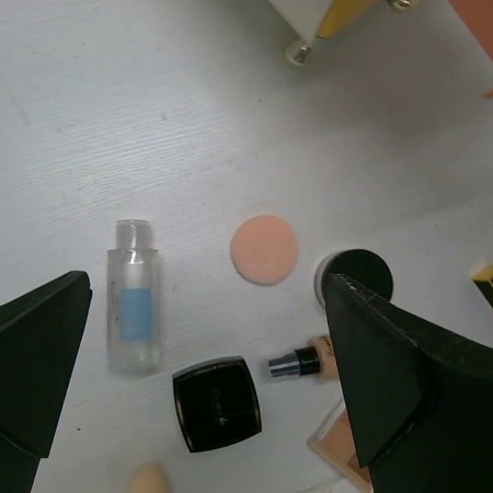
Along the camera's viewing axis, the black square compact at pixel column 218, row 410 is 34.7 centimetres out.
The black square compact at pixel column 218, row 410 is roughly 6.5 centimetres across.
